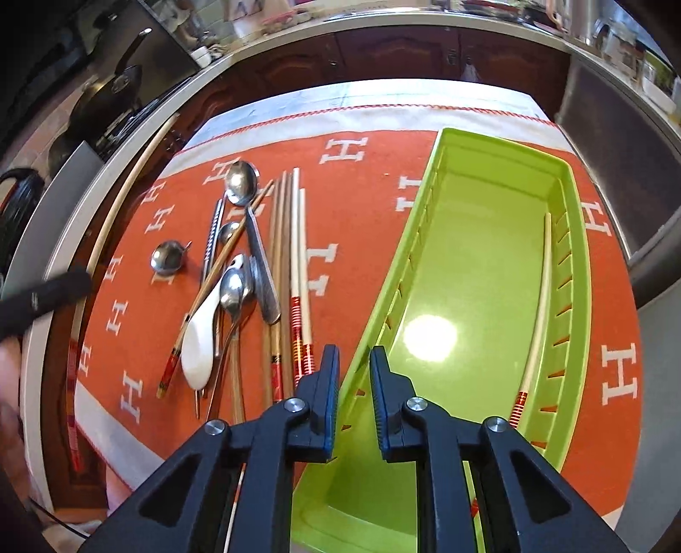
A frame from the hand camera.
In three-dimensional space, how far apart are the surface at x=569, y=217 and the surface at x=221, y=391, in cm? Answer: roughly 29.3 cm
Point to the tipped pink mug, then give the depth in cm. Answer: I'd need a view that shows the tipped pink mug, and this one doesn't.
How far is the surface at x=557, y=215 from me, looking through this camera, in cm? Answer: roughly 15.8 cm
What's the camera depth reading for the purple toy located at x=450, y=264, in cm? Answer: This image doesn't seem to have a purple toy in it.
